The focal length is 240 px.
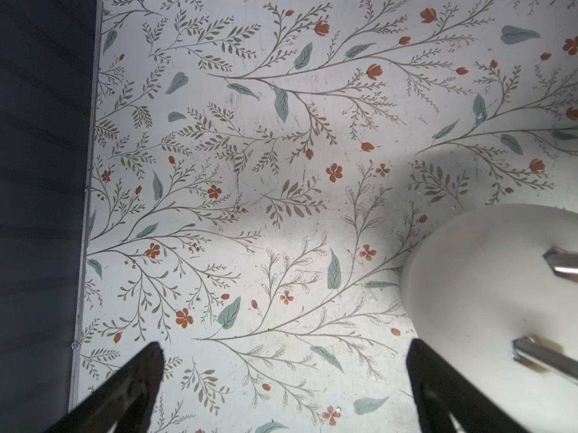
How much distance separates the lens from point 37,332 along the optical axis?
0.242 meters

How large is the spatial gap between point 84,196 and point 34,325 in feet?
0.454

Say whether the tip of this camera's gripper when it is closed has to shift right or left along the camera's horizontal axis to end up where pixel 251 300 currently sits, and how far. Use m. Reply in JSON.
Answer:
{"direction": "left", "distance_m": 0.034}

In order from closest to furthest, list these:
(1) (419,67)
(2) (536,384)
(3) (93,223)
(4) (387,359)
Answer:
(2) (536,384), (4) (387,359), (1) (419,67), (3) (93,223)

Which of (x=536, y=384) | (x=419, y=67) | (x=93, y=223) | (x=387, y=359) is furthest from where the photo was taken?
(x=93, y=223)

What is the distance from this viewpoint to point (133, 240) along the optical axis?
10.48 inches

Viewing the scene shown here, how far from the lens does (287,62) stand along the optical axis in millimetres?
265

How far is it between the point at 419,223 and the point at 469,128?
0.097 metres

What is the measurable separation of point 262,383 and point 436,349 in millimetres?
160

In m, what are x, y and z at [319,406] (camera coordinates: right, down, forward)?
(0.028, 0.161, 0.222)

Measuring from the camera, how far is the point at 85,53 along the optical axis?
30.8cm

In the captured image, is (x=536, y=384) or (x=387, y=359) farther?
(x=387, y=359)

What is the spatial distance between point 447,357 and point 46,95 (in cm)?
43.7

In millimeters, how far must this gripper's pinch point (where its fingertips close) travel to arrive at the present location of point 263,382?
168

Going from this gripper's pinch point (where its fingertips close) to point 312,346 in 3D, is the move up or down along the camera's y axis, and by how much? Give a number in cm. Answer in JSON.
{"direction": "down", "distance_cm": 6.3}

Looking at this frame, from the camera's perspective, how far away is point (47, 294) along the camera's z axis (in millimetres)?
252

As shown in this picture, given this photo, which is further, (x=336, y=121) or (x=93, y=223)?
(x=93, y=223)

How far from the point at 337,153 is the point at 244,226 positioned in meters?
0.118

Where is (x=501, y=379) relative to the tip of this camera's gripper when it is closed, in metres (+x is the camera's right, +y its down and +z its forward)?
(0.107, 0.024, 0.027)

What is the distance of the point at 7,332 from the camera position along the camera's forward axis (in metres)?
0.222

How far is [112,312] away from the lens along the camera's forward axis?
0.260m

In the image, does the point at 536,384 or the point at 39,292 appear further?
the point at 39,292

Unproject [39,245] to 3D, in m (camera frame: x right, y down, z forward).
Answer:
(-0.265, 0.029, 0.249)

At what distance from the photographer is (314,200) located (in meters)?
0.244

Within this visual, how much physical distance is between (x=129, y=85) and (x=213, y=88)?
111mm

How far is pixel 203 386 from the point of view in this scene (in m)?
0.237

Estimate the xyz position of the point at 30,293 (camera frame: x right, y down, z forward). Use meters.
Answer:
(-0.266, 0.074, 0.239)
